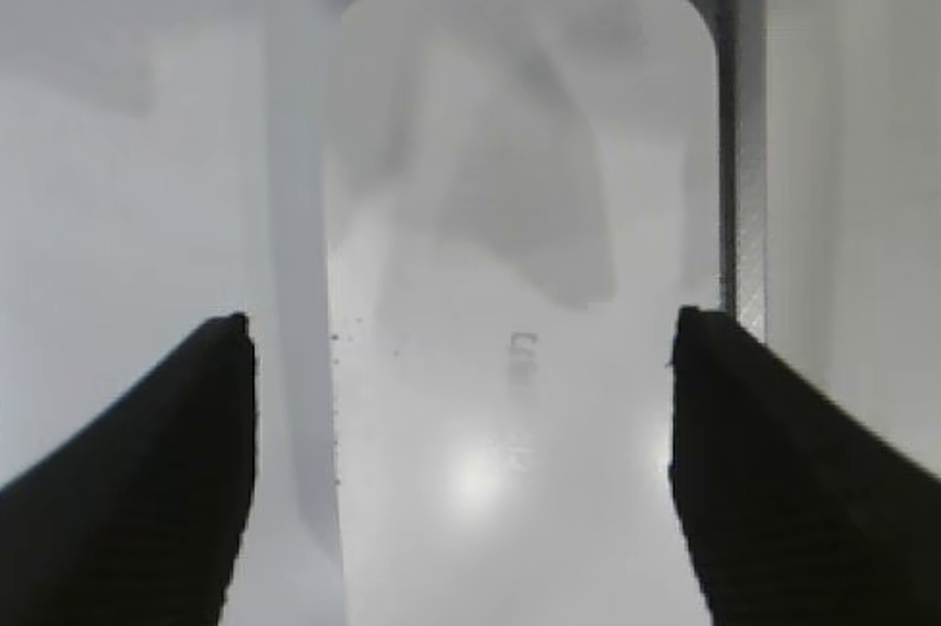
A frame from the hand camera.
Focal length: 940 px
- From fingertips to the white eraser at (521,307), what's the distance?
A. 1.4 cm
B. 5.1 cm
C. 2.7 cm
D. 0.7 cm
- C
